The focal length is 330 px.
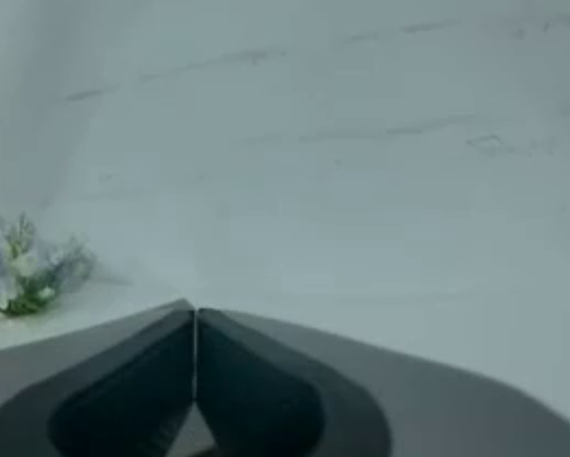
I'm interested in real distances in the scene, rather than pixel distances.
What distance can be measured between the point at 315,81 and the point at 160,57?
188 mm

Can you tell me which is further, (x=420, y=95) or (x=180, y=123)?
(x=180, y=123)

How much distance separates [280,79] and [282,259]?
0.675 feet

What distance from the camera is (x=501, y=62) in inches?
11.72

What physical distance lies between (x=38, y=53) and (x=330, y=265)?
0.508 m

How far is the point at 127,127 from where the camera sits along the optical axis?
0.373 m

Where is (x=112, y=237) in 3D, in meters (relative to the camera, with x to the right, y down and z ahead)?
(-0.242, 0.021, 0.432)

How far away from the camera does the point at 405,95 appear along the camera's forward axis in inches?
12.68

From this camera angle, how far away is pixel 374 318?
15.37 inches

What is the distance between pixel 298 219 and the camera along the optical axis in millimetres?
383

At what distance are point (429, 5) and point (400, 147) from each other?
14.9cm

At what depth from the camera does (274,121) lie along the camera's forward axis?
348mm

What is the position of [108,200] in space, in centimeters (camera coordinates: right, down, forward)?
(-24.2, -3.2, 41.3)

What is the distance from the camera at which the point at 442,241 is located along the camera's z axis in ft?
1.215

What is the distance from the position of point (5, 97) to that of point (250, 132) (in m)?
0.426

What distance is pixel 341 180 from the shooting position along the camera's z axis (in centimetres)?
36.2

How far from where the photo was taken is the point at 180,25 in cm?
32.0

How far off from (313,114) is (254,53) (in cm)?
9.3

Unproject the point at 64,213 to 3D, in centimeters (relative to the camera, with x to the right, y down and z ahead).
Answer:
(-33.3, -1.0, 43.5)

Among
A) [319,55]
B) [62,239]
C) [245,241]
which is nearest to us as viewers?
[319,55]

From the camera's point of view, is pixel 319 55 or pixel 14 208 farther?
pixel 14 208

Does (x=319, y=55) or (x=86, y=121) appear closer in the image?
(x=319, y=55)

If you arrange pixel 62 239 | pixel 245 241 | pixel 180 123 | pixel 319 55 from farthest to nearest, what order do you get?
pixel 62 239 → pixel 245 241 → pixel 180 123 → pixel 319 55
